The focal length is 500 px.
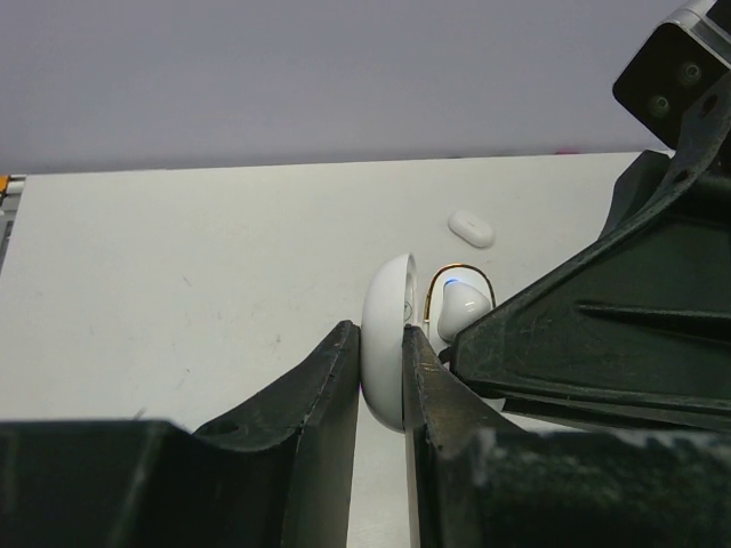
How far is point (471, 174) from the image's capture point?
0.76 m

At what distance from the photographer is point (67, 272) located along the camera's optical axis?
0.58 metres

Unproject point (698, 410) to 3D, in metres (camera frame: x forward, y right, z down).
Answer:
(0.107, 0.076, 0.031)

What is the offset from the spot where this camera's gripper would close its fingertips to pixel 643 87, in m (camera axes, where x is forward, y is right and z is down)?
(0.044, 0.108, -0.095)

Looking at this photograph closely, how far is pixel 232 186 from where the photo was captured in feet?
2.24

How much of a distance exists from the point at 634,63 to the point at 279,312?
0.45 m

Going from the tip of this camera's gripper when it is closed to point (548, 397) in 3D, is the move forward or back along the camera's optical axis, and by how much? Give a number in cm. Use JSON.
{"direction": "back", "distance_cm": 3.6}

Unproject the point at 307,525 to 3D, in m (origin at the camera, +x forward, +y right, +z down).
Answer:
(0.065, -0.008, 0.033)

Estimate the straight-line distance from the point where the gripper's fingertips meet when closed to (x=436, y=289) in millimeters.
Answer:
23

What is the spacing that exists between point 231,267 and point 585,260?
527 mm

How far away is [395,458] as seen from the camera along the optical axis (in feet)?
1.58

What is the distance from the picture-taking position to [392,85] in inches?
25.92

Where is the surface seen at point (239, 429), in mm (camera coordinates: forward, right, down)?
(73, -18, 23)

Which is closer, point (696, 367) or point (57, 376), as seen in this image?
point (696, 367)

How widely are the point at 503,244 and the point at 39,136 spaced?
0.60m

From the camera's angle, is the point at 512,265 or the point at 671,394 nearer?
the point at 671,394

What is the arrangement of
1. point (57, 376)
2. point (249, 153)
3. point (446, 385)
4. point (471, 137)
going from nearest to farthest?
point (446, 385), point (57, 376), point (249, 153), point (471, 137)

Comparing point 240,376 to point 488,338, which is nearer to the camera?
point 488,338

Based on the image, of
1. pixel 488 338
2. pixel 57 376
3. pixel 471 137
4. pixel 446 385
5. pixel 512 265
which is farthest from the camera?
pixel 471 137

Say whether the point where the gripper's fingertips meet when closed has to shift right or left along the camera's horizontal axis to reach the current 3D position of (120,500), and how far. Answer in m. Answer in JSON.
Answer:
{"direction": "left", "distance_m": 0.020}

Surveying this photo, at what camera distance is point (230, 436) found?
69 mm

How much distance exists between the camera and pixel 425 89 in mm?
674

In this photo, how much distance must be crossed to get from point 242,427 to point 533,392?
0.07 meters

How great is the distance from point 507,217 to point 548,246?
0.07 m

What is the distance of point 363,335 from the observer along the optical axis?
14.0cm

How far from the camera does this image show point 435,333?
5.81 inches

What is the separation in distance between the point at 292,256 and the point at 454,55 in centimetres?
33.4
